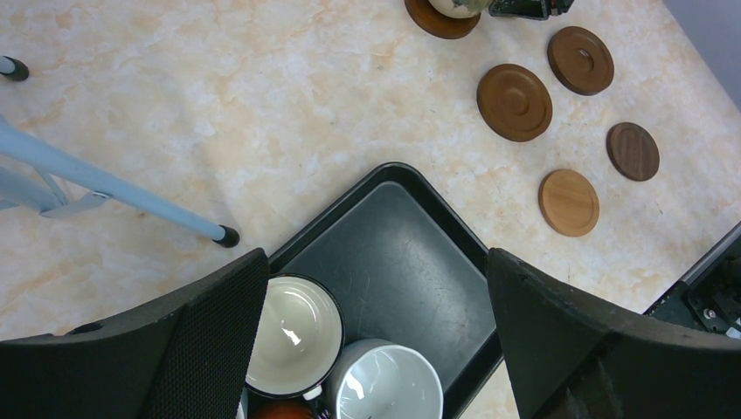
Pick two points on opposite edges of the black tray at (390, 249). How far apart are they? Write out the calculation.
Actual span ≈ 24.0 cm
Edges: (329, 207), (496, 366)
Apparent span = √((496 - 329)² + (366 - 207)²) = 231 px
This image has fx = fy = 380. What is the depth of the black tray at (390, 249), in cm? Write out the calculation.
Depth = focal length × actual span / apparent span = 380 × 24.0 / 231 = 39.5 cm
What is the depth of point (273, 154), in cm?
40.6
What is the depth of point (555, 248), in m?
0.472
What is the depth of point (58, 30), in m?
0.379
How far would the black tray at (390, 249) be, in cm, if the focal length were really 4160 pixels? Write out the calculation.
Depth = focal length × actual span / apparent span = 4160 × 24.0 / 231 = 432.2 cm
